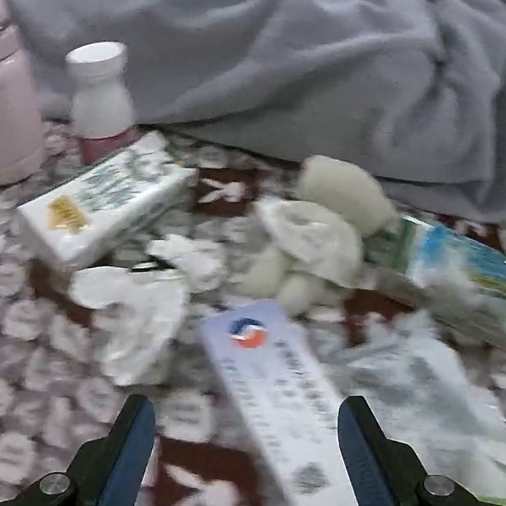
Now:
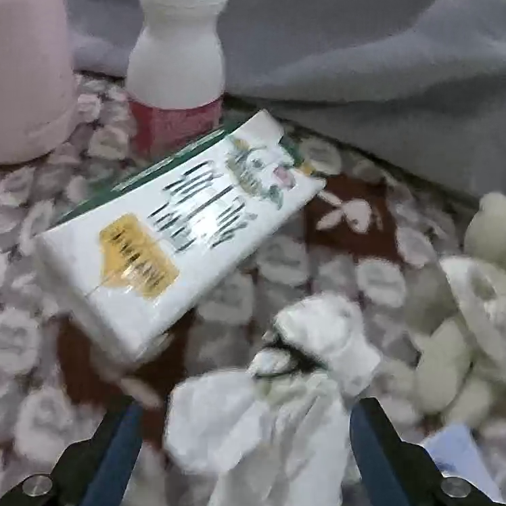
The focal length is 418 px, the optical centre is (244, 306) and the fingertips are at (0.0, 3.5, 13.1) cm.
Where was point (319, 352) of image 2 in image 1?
[169, 258]
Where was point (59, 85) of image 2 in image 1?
[32, 132]
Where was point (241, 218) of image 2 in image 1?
[131, 193]
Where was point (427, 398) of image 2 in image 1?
[258, 292]
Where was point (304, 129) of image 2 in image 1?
[201, 140]
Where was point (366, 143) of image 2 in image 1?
[241, 143]
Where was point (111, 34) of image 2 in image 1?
[66, 90]
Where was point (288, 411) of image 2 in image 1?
[148, 287]
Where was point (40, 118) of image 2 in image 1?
[20, 155]
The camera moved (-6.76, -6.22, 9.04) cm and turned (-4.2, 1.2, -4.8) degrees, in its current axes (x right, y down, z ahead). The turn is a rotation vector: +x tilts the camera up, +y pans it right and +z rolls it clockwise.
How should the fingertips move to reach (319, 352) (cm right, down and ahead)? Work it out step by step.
In image 1: (169, 258)
Lens distortion: small
With the camera's turn undone = (169, 258) rotated by (4.2, -1.2, 4.8) degrees = (165, 220)
Parallax in x = 165 - 319 = -154 px
Pixels from centre = 165 - 244 = -79 px
Depth = (focal length * move right - pixels from centre * move ahead) / parallax = (418 * (-6.76) - (-79) * 9.04) / (-154) = (-2825.68 - (-714.16)) / (-154) = -2111.52 / (-154) = 13.7 cm
Right of the camera = (x - centre x) * depth / focal length = (319 - 244) * 13.7 / 418 = 2.5 cm
Down from the camera = (y - centre y) * depth / focal length = (352 - 306) * 13.7 / 418 = 1.5 cm
From the fingertips = (right, down, depth) - fingertips = (2.5, 1.5, 13.7) - (0.0, 3.5, 13.1) = (2.5, -2.0, 0.6) cm
Would the fingertips close on that exact spot? maybe
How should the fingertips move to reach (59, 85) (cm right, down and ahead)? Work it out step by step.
In image 1: (32, 132)
Lens distortion: too large to triangulate
Depth ~ 18.0 cm
Right of the camera ~ -9.6 cm
Down from the camera ~ -11.5 cm
From the fingertips = (right, down, depth) - fingertips = (-9.6, -11.5, 18.0) - (0.0, 3.5, 13.1) = (-9.6, -15.0, 4.9) cm
Would the fingertips close on that exact spot? no
